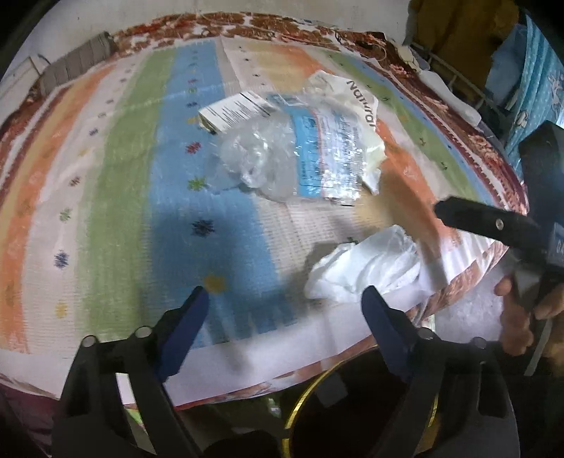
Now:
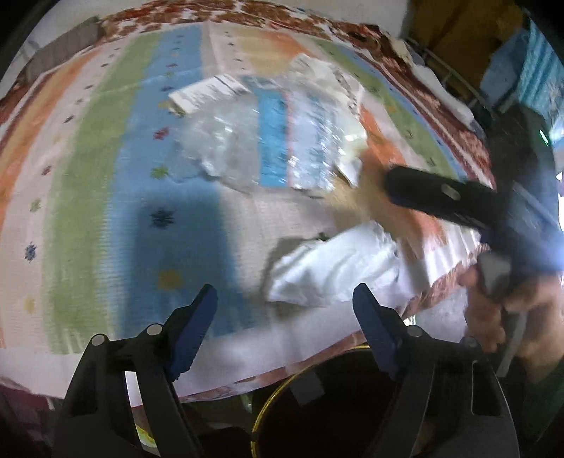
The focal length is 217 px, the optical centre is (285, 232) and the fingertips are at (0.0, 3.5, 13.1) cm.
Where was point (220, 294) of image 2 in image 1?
[262, 295]
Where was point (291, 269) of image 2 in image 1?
[328, 269]
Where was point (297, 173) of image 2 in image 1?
[329, 184]
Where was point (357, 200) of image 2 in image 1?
[379, 206]
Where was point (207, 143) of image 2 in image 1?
[246, 158]
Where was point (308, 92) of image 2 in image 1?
[332, 109]
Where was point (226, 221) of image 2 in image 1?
[264, 228]
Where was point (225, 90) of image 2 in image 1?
[251, 106]
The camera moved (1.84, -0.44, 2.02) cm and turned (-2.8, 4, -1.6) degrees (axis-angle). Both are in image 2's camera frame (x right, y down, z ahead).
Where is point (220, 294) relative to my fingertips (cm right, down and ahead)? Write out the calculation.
In image 1: (262, 295)
Lens distortion: too large to triangulate
Depth ≈ 16.3 cm
Right of the camera ≈ -5.2 cm
Down from the camera ≈ 4.9 cm
Offset = (right, down, depth) - fingertips = (-5.2, 4.9, 16.3) - (0.0, 3.5, 13.1) = (-5.2, 1.4, 3.2) cm
Would the fingertips close on that exact spot? no
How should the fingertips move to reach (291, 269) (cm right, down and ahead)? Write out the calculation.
In image 1: (328, 269)
Lens distortion: too large to triangulate
Depth ≈ 15.9 cm
Right of the camera = (x - centre x) × depth / focal length = (291 - 285) × 15.9 / 217 = 0.4 cm
Down from the camera = (y - centre y) × depth / focal length = (269 - 232) × 15.9 / 217 = 2.7 cm
Offset = (right, down, depth) - fingertips = (0.4, 2.7, 15.9) - (0.0, 3.5, 13.1) = (0.4, -0.8, 2.8) cm
Would the fingertips close on that exact spot? no
